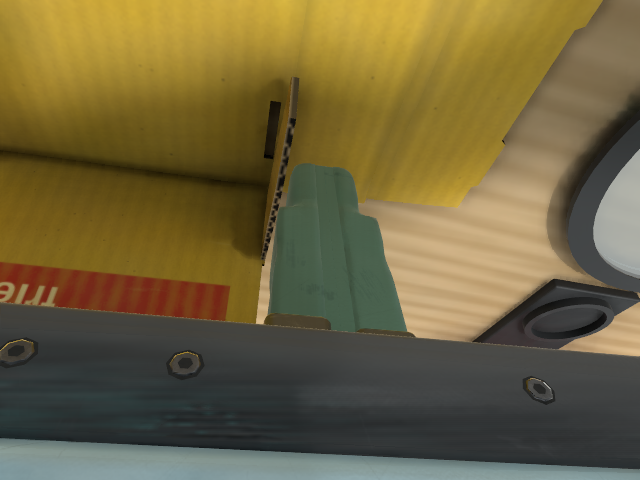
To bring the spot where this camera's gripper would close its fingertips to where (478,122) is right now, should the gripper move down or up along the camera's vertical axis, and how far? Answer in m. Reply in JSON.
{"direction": "up", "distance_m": 0.037}

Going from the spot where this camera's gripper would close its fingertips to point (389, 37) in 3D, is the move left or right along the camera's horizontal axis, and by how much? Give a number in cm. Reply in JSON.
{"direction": "right", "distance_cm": 2.7}

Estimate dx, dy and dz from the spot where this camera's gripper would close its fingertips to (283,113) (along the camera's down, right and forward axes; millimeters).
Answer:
(-40, -16, 47)

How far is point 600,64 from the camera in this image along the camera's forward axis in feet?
0.60

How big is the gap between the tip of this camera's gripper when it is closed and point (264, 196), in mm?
86

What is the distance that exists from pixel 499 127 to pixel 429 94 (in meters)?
0.04

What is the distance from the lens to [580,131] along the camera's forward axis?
209 mm

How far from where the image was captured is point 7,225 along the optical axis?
197mm

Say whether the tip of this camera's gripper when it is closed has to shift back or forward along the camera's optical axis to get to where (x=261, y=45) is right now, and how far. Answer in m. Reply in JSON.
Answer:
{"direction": "forward", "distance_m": 0.022}

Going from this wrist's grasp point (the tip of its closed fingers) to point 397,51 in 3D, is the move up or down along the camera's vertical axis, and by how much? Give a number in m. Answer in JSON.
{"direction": "up", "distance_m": 0.058}

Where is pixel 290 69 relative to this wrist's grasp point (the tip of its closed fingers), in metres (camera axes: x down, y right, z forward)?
(-0.053, -0.012, 0.030)

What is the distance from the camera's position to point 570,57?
0.18m

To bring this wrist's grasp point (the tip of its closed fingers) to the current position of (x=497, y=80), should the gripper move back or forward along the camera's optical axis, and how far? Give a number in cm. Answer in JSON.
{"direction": "forward", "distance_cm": 3.3}

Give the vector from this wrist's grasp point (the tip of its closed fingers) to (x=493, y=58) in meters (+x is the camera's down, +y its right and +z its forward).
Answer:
(-0.056, 0.070, 0.025)

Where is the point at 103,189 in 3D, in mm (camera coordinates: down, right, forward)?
(-25, -106, 216)

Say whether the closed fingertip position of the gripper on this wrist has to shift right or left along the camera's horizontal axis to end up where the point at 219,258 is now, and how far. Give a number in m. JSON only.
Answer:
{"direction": "left", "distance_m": 0.047}

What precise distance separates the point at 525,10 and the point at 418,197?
4.03 inches

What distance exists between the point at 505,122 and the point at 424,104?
40 millimetres

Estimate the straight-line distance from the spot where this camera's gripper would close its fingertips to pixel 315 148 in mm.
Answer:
69

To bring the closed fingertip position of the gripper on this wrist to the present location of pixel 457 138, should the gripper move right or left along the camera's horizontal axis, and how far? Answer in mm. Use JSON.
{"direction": "right", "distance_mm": 65}
